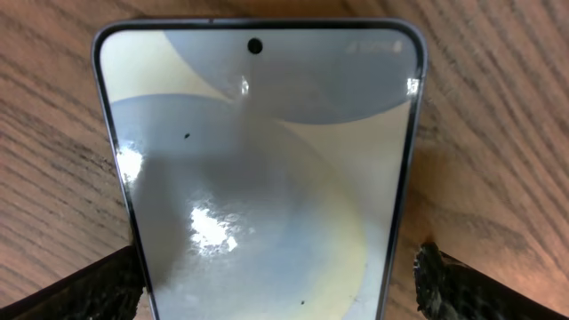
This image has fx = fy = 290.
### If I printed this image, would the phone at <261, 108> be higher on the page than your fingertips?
Yes.

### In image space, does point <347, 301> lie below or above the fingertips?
Below.

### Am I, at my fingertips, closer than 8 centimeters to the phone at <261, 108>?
Yes.

